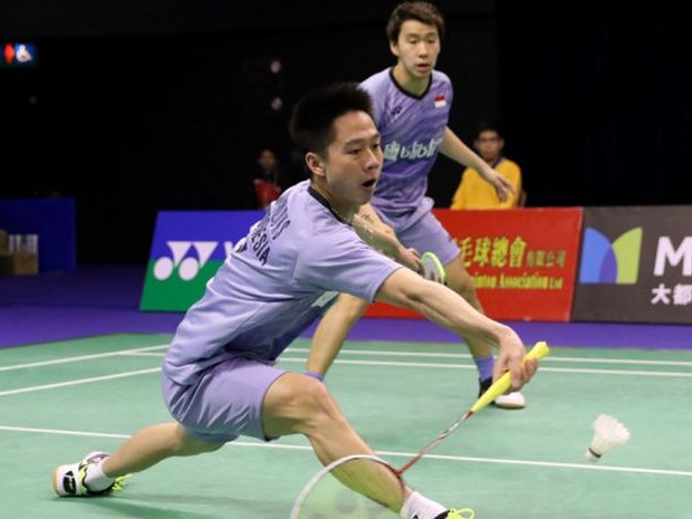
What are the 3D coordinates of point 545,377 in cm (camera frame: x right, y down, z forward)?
(110, 65, 1159)

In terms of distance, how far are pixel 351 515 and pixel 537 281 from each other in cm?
1161

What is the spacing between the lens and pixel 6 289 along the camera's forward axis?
74.2 feet

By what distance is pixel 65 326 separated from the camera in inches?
655

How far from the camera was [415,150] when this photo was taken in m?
9.96

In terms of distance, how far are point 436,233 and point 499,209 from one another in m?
6.61

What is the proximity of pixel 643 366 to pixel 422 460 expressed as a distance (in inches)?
175

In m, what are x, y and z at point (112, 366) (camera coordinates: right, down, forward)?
(-1.40, 0.64, 12.49)

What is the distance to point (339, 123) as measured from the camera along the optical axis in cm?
586

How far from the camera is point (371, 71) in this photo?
86.1 feet

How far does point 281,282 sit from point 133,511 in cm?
128

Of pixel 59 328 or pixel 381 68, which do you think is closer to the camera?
pixel 59 328

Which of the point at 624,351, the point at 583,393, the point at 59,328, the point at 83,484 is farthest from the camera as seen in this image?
the point at 59,328

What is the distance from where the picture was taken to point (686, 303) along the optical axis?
15.5 meters

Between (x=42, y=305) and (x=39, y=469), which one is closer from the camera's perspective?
(x=39, y=469)

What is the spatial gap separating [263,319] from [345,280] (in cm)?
52

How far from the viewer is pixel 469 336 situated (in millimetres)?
5307

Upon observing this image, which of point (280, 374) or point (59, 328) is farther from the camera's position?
point (59, 328)

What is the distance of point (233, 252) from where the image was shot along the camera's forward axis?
6.26 m

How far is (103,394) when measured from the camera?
421 inches

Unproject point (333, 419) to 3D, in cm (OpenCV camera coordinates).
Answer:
(-4, 44, 572)

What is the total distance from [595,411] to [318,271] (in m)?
4.39

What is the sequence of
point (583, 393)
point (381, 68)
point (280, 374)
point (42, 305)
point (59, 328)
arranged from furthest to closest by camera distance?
point (381, 68), point (42, 305), point (59, 328), point (583, 393), point (280, 374)
